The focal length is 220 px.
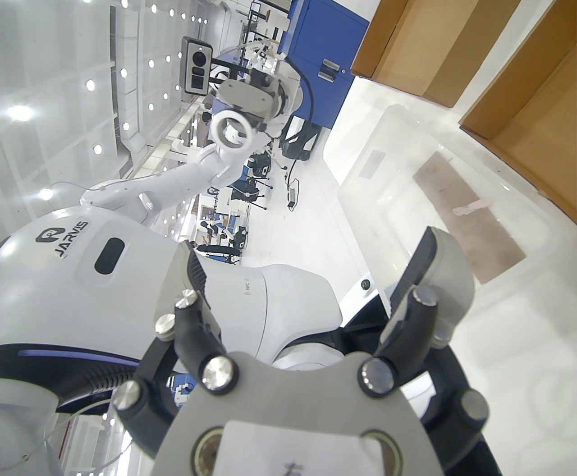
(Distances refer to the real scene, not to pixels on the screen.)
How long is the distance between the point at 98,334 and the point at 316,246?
166.7 cm

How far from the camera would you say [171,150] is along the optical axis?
4963 mm

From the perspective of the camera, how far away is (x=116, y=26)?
3383 mm

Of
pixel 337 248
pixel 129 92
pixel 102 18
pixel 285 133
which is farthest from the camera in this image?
pixel 129 92

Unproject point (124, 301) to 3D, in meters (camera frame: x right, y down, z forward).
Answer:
(-0.235, 0.103, 0.280)

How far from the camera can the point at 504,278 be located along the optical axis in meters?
0.251

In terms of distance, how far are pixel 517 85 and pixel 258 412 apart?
383mm

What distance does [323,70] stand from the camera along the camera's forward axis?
1.189 meters

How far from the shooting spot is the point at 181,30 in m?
5.066

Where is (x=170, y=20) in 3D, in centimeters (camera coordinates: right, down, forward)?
(-291.9, -478.4, 461.4)

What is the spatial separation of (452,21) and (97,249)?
0.699 m

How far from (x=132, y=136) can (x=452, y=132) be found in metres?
6.091

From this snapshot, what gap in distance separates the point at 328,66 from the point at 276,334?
1.364m

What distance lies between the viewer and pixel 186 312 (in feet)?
0.258

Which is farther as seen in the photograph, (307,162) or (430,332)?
(307,162)

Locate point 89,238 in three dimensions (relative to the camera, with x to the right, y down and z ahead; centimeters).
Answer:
(-29.4, 1.8, 28.8)

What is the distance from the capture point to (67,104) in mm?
2946

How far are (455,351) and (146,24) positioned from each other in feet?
21.469

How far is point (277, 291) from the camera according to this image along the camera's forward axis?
0.456 meters

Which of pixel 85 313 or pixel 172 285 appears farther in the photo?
pixel 85 313

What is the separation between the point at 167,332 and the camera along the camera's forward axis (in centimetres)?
7.8

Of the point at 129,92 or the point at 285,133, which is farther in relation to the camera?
the point at 129,92

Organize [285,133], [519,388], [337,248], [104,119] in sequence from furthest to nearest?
[104,119]
[285,133]
[337,248]
[519,388]
